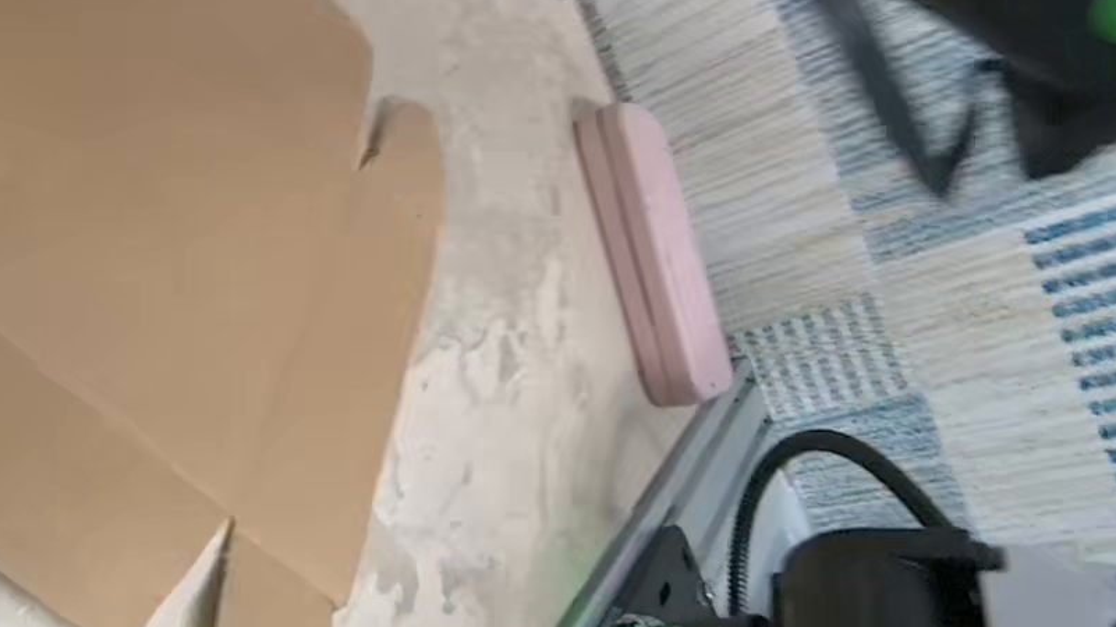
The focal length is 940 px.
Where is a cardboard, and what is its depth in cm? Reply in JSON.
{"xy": [60, 261], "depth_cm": 25.4}
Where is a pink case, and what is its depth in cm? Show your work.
Position in the image: (655, 255)
Edge pixels: (613, 106), (695, 403)
Size in pixels = √((695 − 613)² + (403 − 106)²) = 308 px
True size ≈ 16.2 cm
Depth = focal length × true size / size in pixels = 940 × 16.2 / 308 = 49.4 cm
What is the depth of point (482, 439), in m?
0.383
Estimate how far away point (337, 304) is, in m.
0.338
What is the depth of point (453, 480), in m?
0.362
